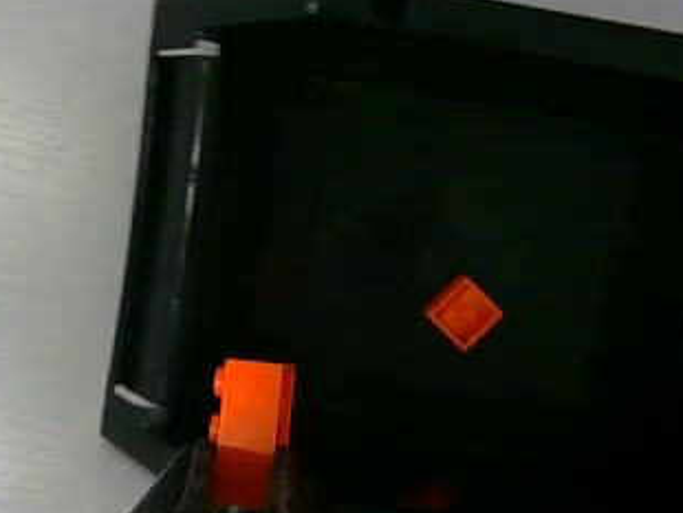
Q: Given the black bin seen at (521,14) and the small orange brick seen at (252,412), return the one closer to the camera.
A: The small orange brick
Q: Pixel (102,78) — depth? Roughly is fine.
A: Around 0.25 metres
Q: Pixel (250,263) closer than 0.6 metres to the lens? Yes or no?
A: Yes
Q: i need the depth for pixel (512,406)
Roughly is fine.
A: Around 0.27 metres
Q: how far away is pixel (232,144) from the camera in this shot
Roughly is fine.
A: Around 0.22 metres
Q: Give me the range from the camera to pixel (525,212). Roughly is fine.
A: Around 0.26 metres
